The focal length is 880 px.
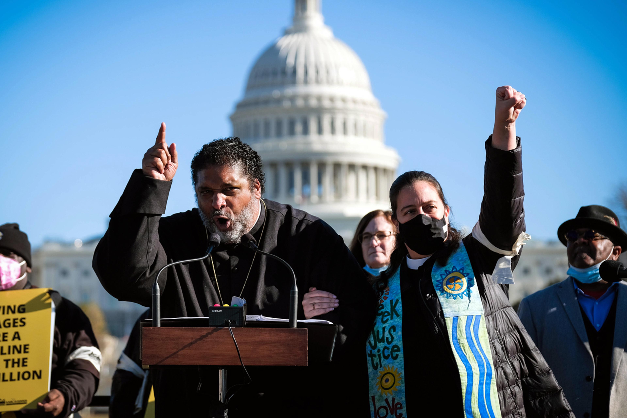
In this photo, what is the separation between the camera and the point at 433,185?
5203mm

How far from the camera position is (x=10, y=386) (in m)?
6.13

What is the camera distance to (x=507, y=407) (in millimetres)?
4547

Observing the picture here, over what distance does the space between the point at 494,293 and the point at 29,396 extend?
11.0 ft

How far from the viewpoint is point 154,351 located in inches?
165

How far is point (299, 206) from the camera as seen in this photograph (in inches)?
3029

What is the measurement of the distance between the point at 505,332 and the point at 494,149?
99 cm

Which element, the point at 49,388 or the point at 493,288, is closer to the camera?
the point at 493,288

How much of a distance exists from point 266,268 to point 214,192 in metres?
0.55

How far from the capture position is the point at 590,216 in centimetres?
687

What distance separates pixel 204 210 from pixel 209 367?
1.03 meters

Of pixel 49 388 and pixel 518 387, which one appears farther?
pixel 49 388

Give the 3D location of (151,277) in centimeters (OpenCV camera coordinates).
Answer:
(-90, 38, 487)

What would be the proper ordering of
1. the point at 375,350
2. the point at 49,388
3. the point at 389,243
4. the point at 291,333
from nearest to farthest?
the point at 291,333 → the point at 375,350 → the point at 49,388 → the point at 389,243

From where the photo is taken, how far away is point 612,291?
22.0 ft

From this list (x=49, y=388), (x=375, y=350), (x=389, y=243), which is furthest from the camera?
(x=389, y=243)

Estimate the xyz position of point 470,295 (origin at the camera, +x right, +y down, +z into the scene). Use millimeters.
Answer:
(847, 467, 4758)

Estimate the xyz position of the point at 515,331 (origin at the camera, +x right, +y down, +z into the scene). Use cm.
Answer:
(109, 66, 477)

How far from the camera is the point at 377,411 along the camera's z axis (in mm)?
4910

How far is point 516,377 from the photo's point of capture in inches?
183

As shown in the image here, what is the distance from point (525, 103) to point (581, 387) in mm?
2700

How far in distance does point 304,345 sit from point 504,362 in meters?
1.14

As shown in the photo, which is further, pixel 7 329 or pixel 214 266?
pixel 7 329
